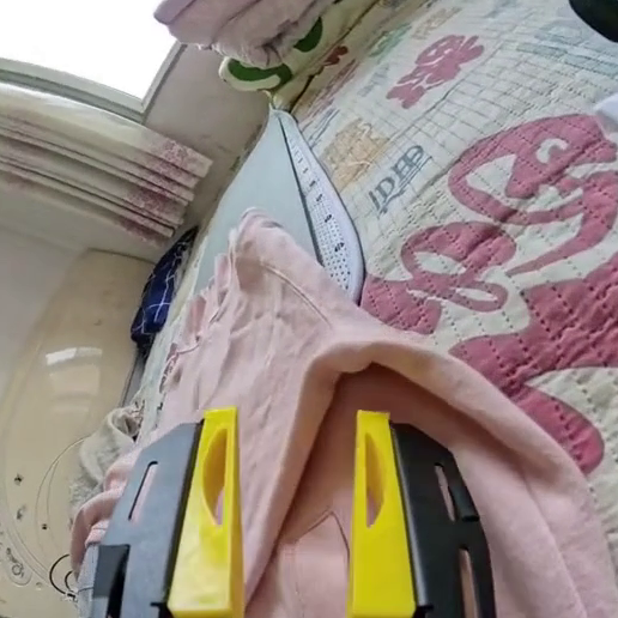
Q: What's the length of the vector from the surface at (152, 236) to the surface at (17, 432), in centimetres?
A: The distance is about 150.4 cm.
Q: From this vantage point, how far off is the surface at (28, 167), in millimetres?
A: About 1595 mm.
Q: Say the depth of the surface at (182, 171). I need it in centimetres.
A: It's 197.0 cm away.
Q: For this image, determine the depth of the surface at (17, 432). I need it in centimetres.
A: About 119.9 cm from the camera.
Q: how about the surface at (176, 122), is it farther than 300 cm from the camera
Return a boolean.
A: false
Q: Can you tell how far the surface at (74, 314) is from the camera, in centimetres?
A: Depth: 181.9 cm.
